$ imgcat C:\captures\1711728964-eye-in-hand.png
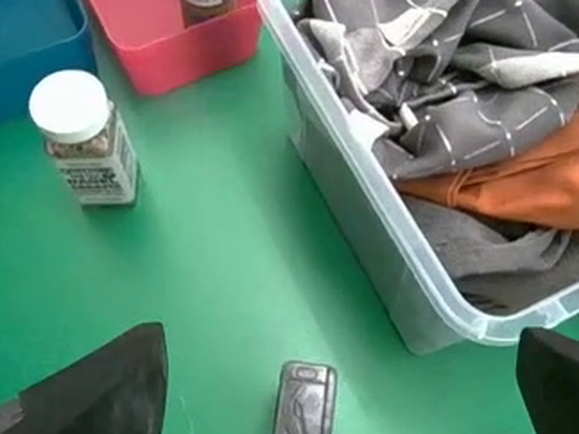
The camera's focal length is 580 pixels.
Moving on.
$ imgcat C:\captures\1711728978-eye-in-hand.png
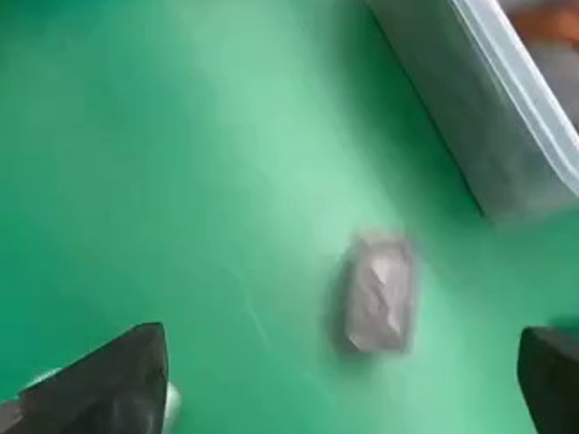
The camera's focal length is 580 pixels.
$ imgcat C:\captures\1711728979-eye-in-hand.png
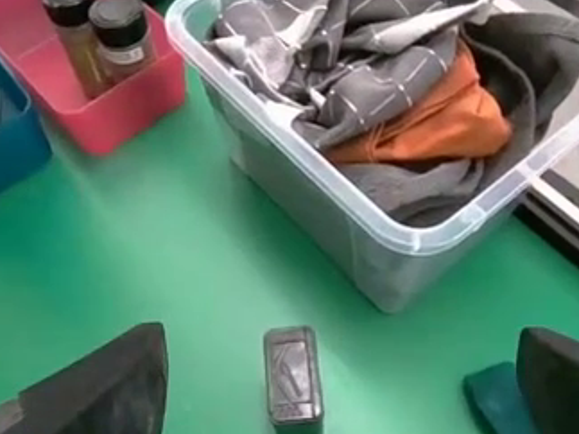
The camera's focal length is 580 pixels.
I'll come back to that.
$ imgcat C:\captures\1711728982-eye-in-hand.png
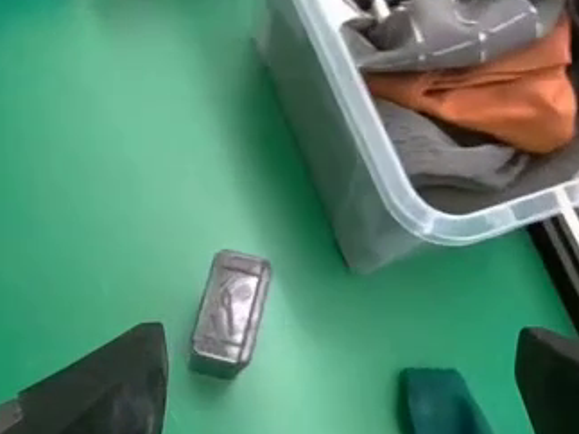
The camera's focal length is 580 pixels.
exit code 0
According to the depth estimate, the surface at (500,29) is 29 centimetres from the camera.
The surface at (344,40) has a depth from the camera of 29 centimetres.
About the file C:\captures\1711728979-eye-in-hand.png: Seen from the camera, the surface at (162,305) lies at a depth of 45 centimetres.
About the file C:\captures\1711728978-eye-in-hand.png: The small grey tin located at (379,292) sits 28 centimetres from the camera.
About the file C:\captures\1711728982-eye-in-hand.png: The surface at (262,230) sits 40 centimetres from the camera.
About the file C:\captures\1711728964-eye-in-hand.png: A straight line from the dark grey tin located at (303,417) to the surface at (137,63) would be 29 centimetres long.
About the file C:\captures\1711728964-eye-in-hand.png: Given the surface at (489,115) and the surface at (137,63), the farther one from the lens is the surface at (137,63).
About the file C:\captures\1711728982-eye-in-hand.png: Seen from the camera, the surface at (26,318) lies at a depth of 35 centimetres.
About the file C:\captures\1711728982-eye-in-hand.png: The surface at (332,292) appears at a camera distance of 39 centimetres.
